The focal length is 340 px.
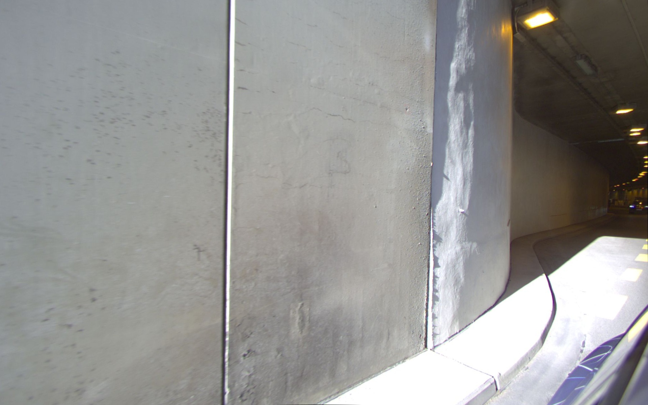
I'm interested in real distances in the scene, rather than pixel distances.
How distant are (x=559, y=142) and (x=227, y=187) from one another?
1876 cm

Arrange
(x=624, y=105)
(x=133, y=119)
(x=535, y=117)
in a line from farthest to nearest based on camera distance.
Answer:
(x=535, y=117)
(x=624, y=105)
(x=133, y=119)

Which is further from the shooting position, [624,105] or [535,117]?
[535,117]

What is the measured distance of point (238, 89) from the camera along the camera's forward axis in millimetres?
1737

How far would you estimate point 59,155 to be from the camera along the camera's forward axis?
136 cm

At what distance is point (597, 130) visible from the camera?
1518 centimetres

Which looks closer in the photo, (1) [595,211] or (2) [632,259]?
(2) [632,259]

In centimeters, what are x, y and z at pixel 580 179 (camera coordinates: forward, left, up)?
(1973, -1534, 111)

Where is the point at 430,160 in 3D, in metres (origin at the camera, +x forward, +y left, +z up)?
(3.05, -1.01, 0.33)

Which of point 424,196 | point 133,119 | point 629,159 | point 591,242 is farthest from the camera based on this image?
point 629,159

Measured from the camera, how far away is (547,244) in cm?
1089

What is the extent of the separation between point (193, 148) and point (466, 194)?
293cm

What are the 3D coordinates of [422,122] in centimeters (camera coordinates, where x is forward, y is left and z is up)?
(295, -90, 64)

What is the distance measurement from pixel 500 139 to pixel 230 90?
12.9 ft

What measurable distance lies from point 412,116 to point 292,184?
1387mm

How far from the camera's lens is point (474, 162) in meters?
3.71

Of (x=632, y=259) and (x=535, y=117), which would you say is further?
(x=535, y=117)

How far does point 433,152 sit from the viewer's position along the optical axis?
3066mm

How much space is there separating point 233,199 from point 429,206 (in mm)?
1918

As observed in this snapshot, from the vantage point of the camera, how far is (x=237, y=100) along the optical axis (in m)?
1.85

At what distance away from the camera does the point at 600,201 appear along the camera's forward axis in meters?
26.6

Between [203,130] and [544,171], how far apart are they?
16.6 m

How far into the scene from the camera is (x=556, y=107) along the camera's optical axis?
11453 millimetres
